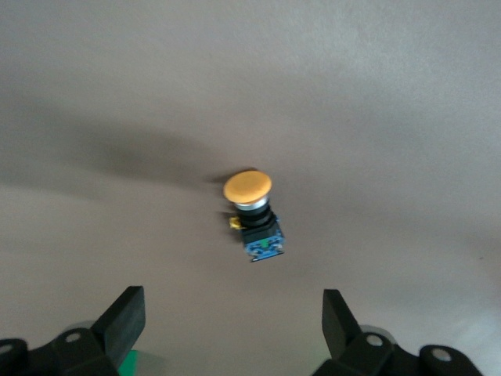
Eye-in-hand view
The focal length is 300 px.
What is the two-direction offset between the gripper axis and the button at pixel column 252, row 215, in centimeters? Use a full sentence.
The alignment correction needed for the button at pixel column 252, row 215 in gripper coordinates is 1.0 cm right and 3.4 cm up.
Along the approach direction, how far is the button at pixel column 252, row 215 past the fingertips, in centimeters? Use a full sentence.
The forward distance from the fingertips along the approach axis to the button at pixel column 252, row 215 is 9.3 cm.
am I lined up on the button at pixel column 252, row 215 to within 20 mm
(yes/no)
no
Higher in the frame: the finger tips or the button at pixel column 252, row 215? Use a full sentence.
The button at pixel column 252, row 215 is higher in the frame.
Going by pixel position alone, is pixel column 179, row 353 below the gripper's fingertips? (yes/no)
Yes.
